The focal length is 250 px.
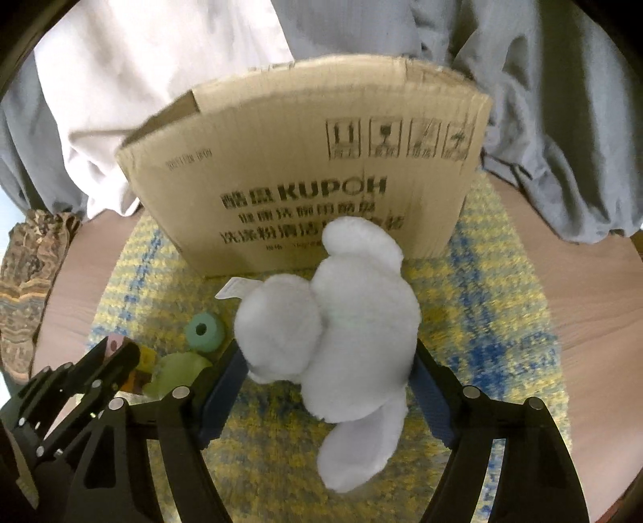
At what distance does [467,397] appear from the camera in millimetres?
65

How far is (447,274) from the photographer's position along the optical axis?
0.659ft

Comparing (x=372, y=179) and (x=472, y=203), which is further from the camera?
(x=472, y=203)

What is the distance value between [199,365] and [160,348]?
0.068 metres

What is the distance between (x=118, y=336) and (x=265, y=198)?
0.467 feet

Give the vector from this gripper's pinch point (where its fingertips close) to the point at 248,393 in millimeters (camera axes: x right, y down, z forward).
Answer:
(-58, 50, 35)

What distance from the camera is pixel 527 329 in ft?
0.525

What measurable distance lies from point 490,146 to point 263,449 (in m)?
0.462

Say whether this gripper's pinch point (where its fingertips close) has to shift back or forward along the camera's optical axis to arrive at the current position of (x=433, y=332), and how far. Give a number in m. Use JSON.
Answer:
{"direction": "forward", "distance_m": 0.046}

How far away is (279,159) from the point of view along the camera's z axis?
0.399ft

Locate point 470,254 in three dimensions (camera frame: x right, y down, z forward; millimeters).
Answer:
(139, -21, 209)

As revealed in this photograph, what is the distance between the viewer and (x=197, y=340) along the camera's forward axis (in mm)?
178

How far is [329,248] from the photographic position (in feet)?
0.493

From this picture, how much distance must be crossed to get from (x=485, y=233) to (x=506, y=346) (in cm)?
12.3

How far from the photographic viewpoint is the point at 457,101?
88 mm

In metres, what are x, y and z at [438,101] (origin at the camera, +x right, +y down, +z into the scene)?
(0.055, -0.085, 0.089)

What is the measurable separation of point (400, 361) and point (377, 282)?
3.5 centimetres

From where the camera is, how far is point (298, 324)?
89 mm

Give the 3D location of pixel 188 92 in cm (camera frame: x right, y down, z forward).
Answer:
(-14.1, -19.0, 17.4)

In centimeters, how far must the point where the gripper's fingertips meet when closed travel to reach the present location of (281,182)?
9.5

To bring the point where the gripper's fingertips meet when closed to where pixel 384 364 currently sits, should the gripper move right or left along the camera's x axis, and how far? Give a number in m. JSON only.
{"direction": "right", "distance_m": 0.022}

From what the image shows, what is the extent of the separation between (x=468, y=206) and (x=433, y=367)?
0.761 ft

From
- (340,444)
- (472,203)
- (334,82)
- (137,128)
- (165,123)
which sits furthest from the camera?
(472,203)

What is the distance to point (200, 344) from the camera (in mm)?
176

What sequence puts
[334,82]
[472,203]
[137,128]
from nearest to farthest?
[137,128], [334,82], [472,203]

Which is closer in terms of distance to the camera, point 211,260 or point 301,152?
point 301,152

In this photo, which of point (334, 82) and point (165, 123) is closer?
point (165, 123)
